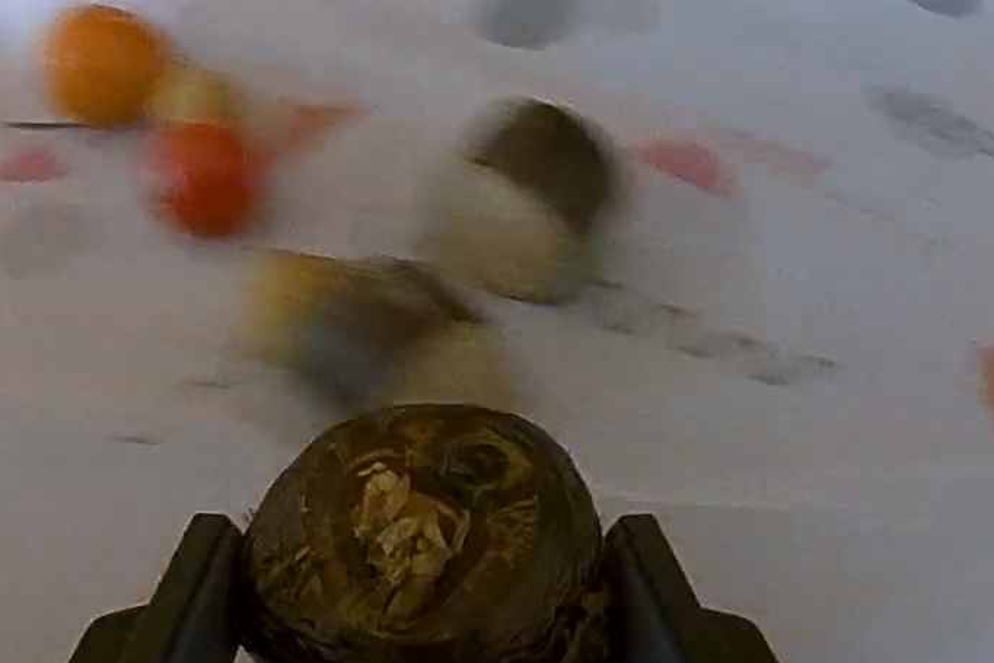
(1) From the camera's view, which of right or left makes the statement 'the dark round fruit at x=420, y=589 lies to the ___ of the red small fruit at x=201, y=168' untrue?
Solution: Left.
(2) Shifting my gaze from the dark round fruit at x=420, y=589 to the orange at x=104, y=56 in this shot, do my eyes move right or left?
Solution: Left.
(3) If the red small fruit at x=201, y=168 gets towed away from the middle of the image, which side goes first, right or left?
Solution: Left.
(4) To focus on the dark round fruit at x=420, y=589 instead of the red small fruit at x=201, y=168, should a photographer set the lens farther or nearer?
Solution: Nearer.
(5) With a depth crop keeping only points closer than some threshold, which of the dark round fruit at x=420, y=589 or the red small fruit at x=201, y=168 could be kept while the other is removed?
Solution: The dark round fruit.
